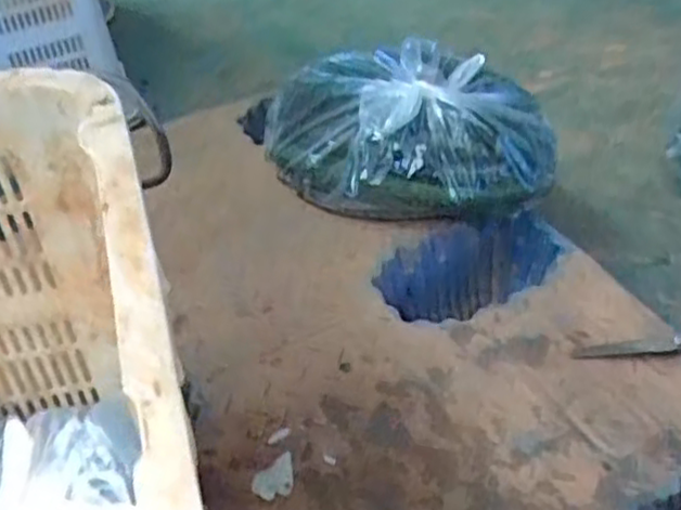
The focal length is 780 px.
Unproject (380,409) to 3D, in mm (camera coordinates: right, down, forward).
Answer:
(40, 157, 785)

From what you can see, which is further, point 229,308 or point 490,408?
point 229,308

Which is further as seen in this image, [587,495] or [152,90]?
[152,90]

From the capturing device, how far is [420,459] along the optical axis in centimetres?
74.4

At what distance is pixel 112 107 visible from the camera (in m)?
0.511

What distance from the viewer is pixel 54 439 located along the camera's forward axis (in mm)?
666

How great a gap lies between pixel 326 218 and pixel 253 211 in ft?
0.394

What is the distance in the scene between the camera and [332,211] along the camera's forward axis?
1.021m

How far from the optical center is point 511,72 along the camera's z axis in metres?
2.023

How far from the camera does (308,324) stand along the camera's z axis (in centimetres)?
87.9

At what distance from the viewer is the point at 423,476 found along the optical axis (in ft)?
2.401

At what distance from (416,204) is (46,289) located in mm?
465

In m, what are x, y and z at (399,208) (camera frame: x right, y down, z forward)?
(0.074, -0.058, 0.968)

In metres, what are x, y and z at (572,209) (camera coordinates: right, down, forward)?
(0.380, -0.075, 1.253)

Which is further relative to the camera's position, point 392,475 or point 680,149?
point 680,149

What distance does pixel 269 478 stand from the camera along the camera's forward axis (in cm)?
73.2

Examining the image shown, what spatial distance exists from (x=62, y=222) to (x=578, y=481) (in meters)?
0.506

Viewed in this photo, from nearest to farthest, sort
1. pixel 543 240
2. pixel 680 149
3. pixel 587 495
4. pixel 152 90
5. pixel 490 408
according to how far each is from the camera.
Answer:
pixel 587 495 < pixel 490 408 < pixel 543 240 < pixel 680 149 < pixel 152 90

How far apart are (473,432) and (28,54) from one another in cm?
94.5

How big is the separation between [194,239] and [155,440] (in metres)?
0.710

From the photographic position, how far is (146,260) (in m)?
0.400

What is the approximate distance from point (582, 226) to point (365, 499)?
27.28 inches

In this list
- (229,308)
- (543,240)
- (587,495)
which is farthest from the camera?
(543,240)
